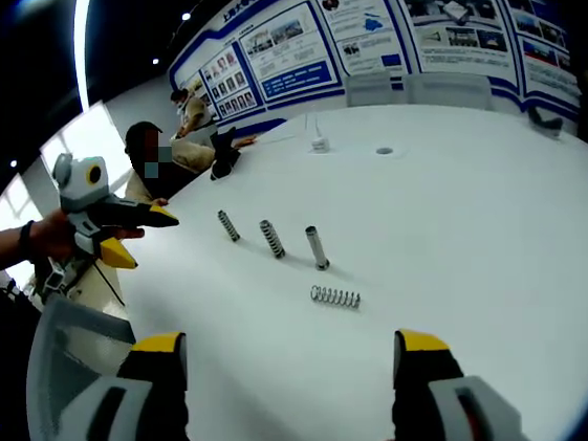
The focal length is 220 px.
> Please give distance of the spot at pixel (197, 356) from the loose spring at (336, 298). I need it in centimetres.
17.5cm
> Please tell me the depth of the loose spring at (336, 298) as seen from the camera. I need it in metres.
0.216m
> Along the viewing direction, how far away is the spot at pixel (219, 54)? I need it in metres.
2.470m
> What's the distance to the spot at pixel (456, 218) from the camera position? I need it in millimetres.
239mm
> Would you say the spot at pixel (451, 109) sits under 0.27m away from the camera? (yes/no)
no
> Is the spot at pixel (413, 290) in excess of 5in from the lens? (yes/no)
yes
